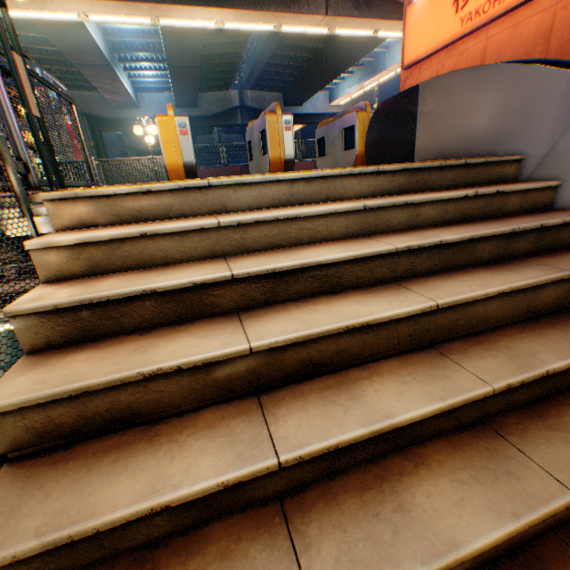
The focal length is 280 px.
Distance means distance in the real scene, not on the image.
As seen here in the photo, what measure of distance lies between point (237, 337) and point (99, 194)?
1.36 m

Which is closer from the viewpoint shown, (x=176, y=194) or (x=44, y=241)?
(x=44, y=241)

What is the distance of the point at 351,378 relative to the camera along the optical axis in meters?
1.43

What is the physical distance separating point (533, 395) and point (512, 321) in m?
0.51

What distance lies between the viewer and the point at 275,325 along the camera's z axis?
142 centimetres

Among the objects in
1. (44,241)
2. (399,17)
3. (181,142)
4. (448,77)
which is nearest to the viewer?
(44,241)

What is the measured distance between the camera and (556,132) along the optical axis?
2.48 meters

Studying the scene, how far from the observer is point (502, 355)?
1.50 metres

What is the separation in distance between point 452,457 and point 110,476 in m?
1.35

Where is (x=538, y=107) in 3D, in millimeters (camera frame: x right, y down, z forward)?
(2282, -1600, 2566)

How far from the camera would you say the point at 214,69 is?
2381 cm

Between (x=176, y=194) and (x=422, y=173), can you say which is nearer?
(x=176, y=194)

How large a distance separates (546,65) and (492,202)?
163 centimetres

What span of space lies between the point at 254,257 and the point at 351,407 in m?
1.00

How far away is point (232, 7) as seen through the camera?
10.8 metres

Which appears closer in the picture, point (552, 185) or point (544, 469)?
point (544, 469)

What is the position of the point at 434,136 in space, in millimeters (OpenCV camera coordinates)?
(1929, -1918, 3686)

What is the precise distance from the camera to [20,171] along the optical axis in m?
2.07

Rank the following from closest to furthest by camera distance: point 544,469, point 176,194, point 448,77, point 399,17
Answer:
point 544,469 < point 176,194 < point 448,77 < point 399,17

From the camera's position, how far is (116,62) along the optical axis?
19.5 m

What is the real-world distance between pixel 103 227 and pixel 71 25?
1882 cm

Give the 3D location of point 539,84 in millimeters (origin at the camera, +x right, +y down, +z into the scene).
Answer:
(2258, -1784, 2531)

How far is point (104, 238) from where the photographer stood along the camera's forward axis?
63.2 inches
